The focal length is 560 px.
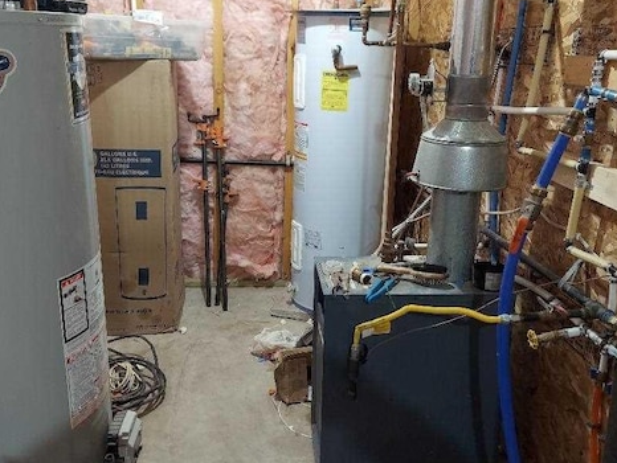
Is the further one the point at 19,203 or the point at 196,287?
the point at 196,287

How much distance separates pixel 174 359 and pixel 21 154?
5.97 ft

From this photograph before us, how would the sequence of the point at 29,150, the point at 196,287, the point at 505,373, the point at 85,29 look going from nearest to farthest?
the point at 29,150 → the point at 505,373 → the point at 85,29 → the point at 196,287

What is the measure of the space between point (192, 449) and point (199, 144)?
1.72 meters

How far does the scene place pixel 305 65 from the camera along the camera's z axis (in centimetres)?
280

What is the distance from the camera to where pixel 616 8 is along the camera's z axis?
1.43 m

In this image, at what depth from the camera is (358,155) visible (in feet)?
9.34

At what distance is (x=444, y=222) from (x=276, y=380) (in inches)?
41.5

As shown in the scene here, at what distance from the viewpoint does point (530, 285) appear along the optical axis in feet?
5.56

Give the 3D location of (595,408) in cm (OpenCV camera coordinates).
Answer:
(71, 43, 141)

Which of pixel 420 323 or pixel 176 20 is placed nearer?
pixel 420 323

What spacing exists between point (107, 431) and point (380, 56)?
6.76 ft

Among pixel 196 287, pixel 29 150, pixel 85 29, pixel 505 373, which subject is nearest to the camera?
pixel 29 150

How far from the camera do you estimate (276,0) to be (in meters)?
3.08

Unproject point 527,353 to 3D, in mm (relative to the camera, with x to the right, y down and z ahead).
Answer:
(746, 416, 1938)

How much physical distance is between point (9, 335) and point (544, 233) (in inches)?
59.7

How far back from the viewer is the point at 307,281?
3.13 metres

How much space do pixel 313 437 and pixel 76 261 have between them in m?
1.30

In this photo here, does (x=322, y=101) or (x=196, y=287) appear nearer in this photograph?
(x=322, y=101)

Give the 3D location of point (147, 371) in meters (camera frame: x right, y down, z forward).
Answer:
(-0.72, 0.62, 2.54)

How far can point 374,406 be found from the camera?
1.81 metres

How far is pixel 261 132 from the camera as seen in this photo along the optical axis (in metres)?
3.29

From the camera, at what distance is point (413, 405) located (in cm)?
181
